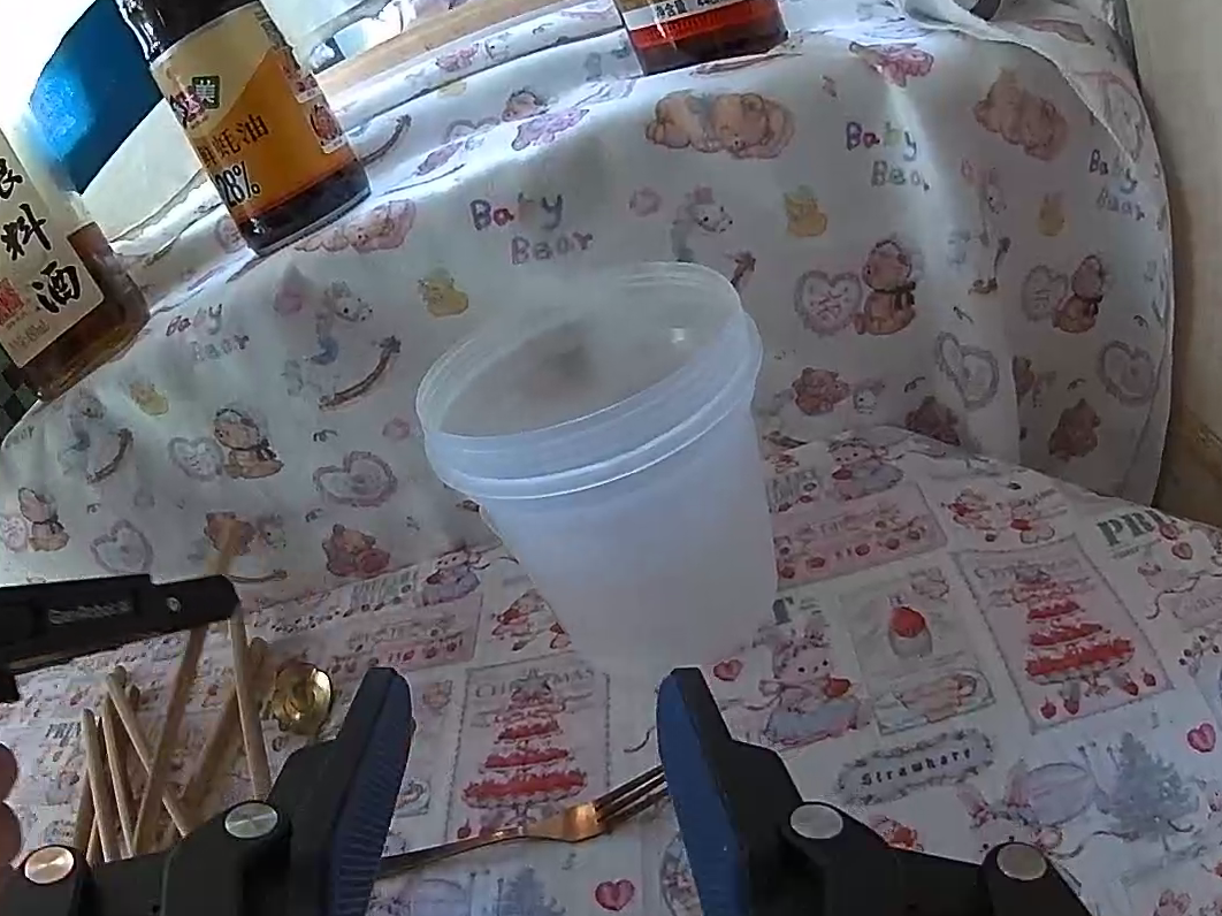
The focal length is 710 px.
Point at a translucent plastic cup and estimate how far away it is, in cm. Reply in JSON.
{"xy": [616, 464], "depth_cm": 16.0}
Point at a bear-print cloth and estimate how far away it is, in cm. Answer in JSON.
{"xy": [880, 212], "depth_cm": 21.9}
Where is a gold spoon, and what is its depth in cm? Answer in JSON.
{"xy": [300, 694], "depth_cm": 26.8}
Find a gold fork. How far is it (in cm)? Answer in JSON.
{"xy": [581, 816], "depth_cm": 19.1}
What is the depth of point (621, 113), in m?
0.208
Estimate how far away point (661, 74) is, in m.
0.230
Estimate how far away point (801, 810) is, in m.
0.077
